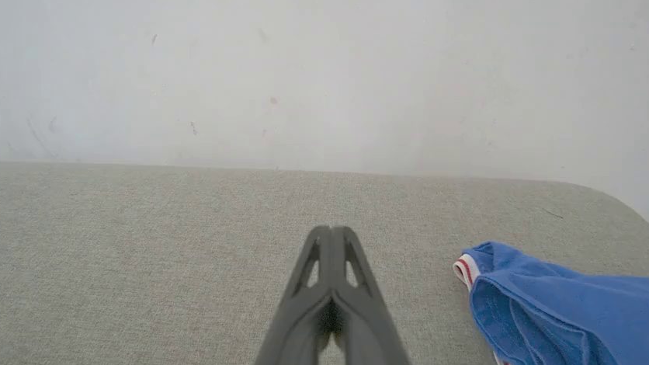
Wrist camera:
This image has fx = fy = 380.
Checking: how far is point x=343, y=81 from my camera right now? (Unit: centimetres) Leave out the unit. 53.2
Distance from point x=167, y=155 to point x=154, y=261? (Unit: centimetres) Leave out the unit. 35.6
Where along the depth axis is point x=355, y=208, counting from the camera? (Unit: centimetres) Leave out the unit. 37.7
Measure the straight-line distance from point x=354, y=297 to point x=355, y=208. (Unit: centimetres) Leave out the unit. 30.2
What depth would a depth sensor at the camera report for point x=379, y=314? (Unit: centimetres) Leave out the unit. 7.2
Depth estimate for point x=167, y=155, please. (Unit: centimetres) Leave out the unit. 61.9
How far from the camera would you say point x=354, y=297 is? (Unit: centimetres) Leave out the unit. 7.6
